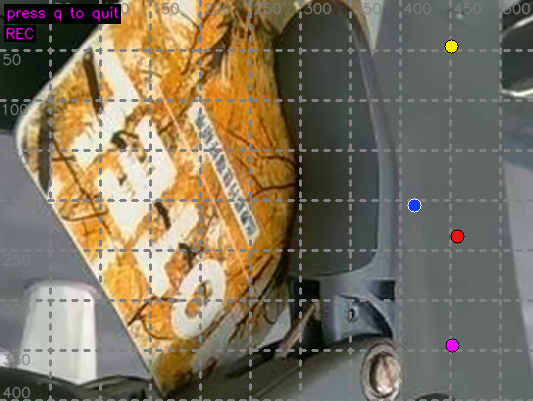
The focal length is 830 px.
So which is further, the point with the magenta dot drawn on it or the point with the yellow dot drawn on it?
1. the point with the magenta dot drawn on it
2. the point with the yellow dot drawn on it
2. the point with the yellow dot drawn on it

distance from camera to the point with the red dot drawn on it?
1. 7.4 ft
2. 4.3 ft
2. 4.3 ft

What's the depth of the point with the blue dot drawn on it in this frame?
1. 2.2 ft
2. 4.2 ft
2. 4.2 ft

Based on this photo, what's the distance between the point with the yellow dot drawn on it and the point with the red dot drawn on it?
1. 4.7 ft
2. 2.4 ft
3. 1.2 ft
3. 1.2 ft

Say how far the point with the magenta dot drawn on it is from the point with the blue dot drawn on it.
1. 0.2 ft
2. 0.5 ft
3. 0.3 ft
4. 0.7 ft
4. 0.7 ft

